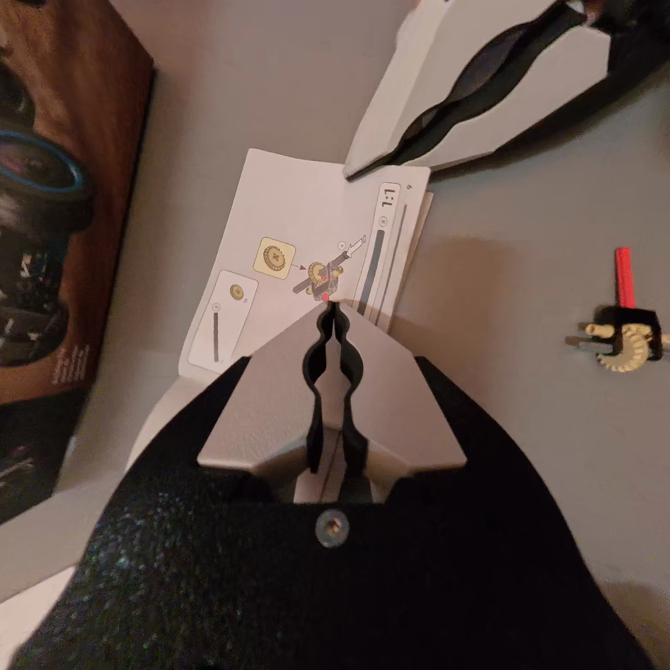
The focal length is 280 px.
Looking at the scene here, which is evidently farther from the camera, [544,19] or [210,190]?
[210,190]

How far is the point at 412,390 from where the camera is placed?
0.084 metres

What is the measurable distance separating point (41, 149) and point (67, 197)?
0.062 feet

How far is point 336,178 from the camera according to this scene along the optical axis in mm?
154

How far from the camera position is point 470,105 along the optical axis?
116 millimetres

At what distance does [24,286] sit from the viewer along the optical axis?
0.392 feet

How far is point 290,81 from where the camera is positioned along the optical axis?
6.18 inches

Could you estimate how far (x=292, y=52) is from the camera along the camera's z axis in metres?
0.157

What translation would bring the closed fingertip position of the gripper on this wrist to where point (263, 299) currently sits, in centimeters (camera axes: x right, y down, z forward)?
(-3.9, -0.5, 0.3)

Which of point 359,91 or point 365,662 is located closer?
point 365,662

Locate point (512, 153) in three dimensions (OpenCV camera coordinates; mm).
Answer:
(93, -95, 147)

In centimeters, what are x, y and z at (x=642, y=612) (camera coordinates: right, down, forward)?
(15.3, 13.8, 14.0)

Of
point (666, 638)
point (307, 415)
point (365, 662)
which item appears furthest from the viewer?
point (666, 638)

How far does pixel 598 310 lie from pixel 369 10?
0.201 m

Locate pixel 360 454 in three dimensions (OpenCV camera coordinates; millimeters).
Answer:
(7, 31, 72)

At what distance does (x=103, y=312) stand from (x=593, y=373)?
10.45 inches

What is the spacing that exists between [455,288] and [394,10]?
0.505ft

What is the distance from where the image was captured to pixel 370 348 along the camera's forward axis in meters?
0.102

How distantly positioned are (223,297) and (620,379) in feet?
0.694

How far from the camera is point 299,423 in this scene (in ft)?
0.242

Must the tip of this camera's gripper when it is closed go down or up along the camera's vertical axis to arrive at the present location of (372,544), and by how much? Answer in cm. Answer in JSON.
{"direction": "down", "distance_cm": 5.0}

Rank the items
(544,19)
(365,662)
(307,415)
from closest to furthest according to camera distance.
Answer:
(365,662) → (307,415) → (544,19)

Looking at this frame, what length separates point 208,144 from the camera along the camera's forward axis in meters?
0.161

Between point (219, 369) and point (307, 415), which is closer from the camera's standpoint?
point (307, 415)

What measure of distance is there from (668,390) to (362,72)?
22.9 cm

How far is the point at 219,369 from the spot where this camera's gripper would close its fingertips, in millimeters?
73

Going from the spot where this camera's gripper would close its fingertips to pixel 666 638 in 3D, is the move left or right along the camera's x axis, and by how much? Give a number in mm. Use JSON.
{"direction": "right", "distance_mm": 163}
